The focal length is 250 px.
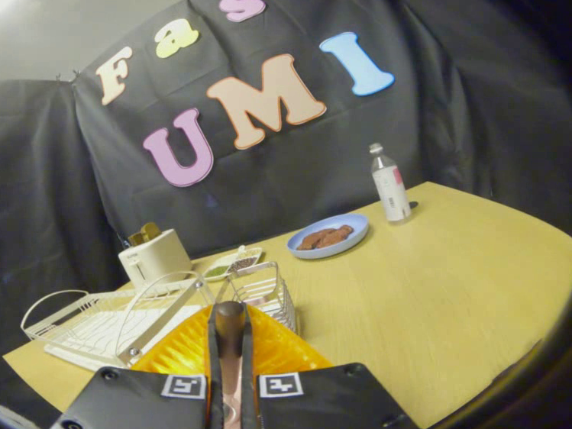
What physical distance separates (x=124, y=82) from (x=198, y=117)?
0.54 metres

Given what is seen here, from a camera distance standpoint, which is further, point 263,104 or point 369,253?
point 263,104

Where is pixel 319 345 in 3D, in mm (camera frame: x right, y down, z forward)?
(48, 175, 256)

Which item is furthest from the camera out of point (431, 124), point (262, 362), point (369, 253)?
point (431, 124)

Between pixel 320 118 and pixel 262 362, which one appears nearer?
pixel 262 362

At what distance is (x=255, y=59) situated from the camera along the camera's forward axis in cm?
75.1

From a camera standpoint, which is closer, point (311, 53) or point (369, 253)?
point (369, 253)

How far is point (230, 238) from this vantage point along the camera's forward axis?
0.96 metres

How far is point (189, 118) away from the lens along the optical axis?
86.2 centimetres

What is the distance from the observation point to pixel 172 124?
2.891ft

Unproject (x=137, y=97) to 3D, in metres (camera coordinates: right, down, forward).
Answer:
(-0.645, -0.627, 0.876)

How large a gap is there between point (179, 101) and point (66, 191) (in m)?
0.73

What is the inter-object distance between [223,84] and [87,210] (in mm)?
908

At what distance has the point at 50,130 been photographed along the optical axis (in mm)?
775

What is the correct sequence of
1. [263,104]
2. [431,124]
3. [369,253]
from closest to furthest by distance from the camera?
[369,253] < [431,124] < [263,104]

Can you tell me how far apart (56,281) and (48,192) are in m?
0.48

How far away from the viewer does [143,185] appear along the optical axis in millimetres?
974

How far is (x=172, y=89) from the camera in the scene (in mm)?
841

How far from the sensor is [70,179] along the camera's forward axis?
0.86 metres

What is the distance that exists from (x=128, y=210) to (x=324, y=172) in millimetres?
882

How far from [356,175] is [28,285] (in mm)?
1395

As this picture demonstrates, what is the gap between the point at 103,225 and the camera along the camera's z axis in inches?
38.23

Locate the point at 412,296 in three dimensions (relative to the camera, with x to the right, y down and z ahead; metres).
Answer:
(0.171, 0.120, 0.283)
